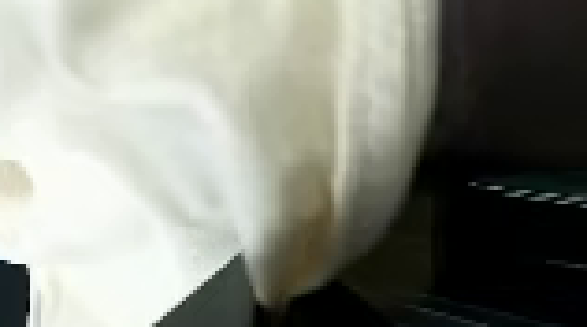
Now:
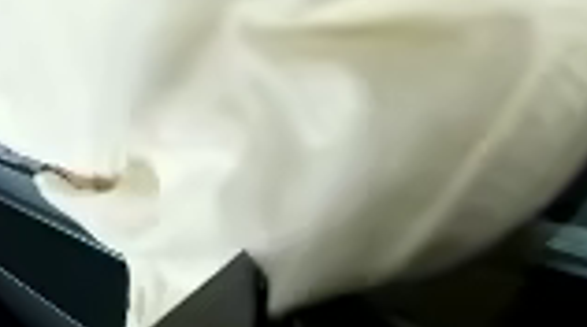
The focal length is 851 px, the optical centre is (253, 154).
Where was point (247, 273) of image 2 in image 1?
on the gripper
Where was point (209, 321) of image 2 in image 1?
on the gripper
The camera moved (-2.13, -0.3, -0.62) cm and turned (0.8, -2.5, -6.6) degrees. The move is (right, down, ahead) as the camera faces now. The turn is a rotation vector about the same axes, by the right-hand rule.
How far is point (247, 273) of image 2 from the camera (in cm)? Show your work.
In image 1: it moves with the camera, so can't triangulate
Estimated depth ≈ 14.7 cm
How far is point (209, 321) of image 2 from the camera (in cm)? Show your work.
In image 1: it moves with the camera, so can't triangulate
Estimated depth ≈ 12.6 cm
